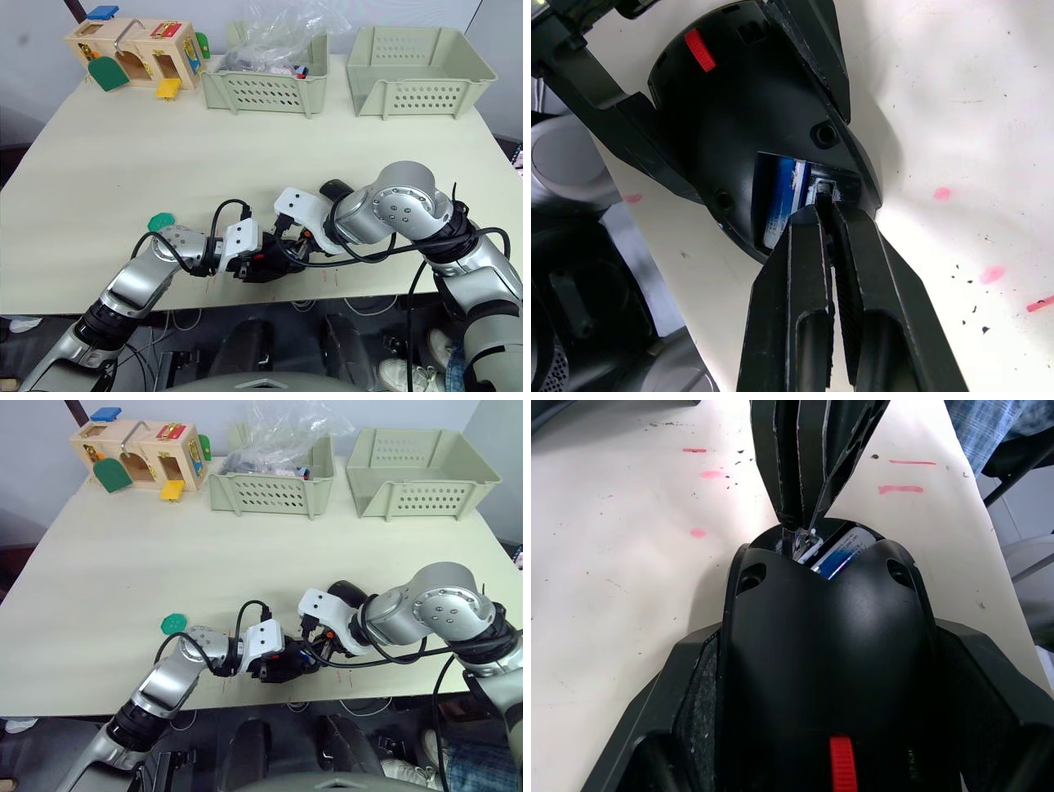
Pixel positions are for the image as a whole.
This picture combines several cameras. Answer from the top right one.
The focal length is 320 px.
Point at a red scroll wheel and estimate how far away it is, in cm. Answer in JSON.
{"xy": [700, 49], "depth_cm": 11.3}
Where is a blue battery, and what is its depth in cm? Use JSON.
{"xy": [783, 200], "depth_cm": 11.6}
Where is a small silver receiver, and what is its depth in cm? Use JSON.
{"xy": [822, 191], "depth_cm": 11.2}
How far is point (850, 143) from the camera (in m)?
0.107
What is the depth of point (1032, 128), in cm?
11.7
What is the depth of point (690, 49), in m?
0.115
